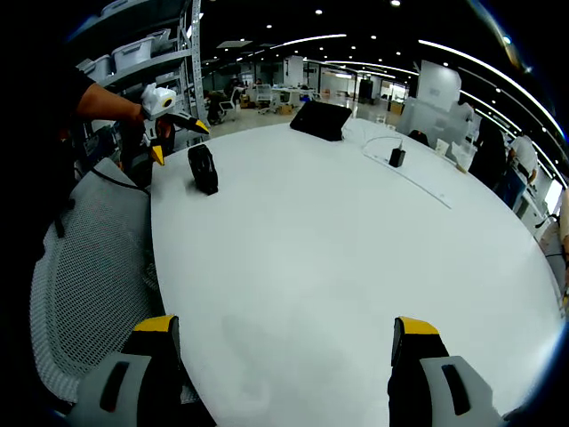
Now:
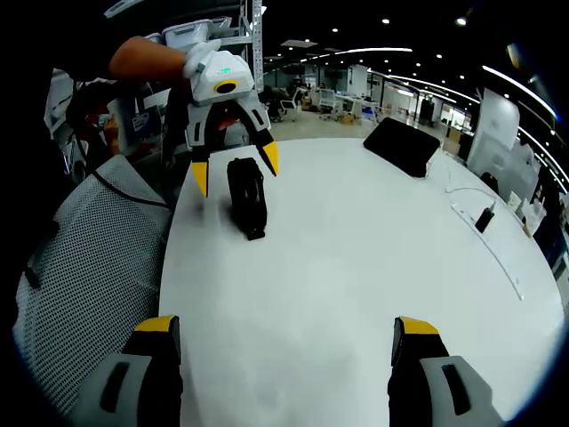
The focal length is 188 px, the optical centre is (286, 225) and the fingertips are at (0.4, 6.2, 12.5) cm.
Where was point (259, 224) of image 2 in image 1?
[213, 185]
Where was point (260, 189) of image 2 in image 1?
[211, 161]
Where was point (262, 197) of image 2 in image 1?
[213, 167]
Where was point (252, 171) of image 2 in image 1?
[204, 151]
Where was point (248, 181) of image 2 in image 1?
[204, 157]
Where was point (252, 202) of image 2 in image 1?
[207, 172]
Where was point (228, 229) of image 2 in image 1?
[192, 193]
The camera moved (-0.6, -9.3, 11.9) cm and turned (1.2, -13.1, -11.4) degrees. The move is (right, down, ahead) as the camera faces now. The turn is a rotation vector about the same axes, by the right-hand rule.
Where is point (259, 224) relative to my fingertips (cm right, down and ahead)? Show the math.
Same point in image 1: (213, 185)
Lens distortion: too large to triangulate
Estimated depth ≈ 25.7 cm
Right of the camera = (x - centre x) × depth / focal length = (259 - 286) × 25.7 / 188 = -3.7 cm
Down from the camera = (y - centre y) × depth / focal length = (224 - 225) × 25.7 / 188 = -0.1 cm
Offset = (right, down, depth) - fingertips = (-3.7, -0.1, 25.7) - (0.4, 6.2, 12.5) = (-4.1, -6.3, 13.2) cm
Between the fingers? no
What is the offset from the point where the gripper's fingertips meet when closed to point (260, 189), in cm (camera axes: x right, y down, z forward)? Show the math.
Same point in image 1: (211, 161)
Lens distortion: too large to triangulate
Estimated depth ≈ 24.4 cm
Right of the camera ≈ -3.5 cm
Down from the camera ≈ -4.8 cm
Offset = (right, down, depth) - fingertips = (-3.5, -4.8, 24.4) - (0.4, 6.2, 12.5) = (-3.9, -11.0, 11.9) cm
Between the fingers? no
